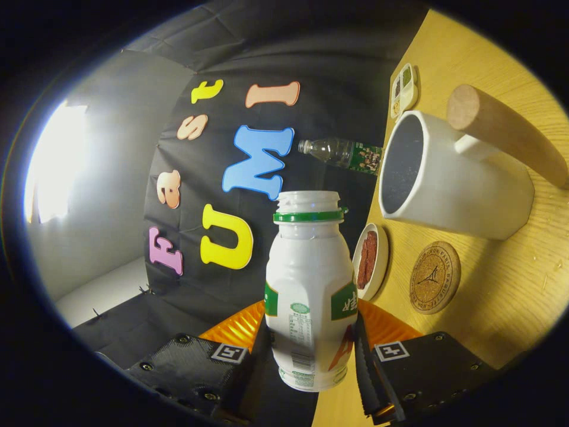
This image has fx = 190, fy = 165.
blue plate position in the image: Not found
small white dish pixel: (370, 260)
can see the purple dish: No
round cork coaster pixel: (434, 277)
pixel of the white cup: (450, 184)
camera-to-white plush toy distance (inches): No white plush toy in view
white juice bottle position in the image: (309, 279)
